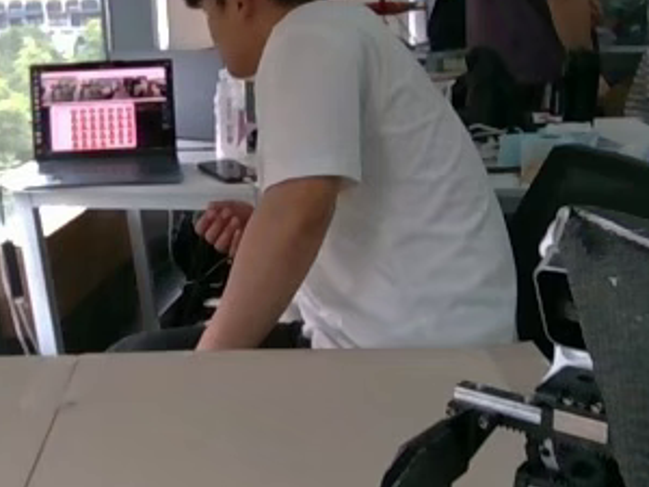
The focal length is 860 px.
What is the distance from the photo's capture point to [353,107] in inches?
36.89

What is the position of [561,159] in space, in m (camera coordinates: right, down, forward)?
(0.317, -0.116, 1.235)

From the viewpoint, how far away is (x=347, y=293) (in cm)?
97.8

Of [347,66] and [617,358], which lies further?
[347,66]

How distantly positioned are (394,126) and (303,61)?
0.123 meters

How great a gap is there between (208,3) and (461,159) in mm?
353

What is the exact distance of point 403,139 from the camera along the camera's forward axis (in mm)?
965

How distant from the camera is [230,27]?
40.61 inches

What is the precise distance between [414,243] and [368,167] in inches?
3.79

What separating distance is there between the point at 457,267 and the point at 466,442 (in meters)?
0.642

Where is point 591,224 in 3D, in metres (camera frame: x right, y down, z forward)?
(0.030, -0.002, 0.104)

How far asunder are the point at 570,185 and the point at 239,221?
44.6 centimetres

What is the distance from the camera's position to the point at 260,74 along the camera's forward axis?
950 millimetres

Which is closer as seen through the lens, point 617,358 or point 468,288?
point 617,358

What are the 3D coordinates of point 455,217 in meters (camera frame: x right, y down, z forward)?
(0.139, -0.029, 0.976)

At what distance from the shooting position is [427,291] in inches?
38.16

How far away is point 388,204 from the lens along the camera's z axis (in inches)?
37.96

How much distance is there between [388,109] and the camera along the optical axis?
3.159 ft

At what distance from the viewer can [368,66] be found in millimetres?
961

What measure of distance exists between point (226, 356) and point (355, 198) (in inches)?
10.20
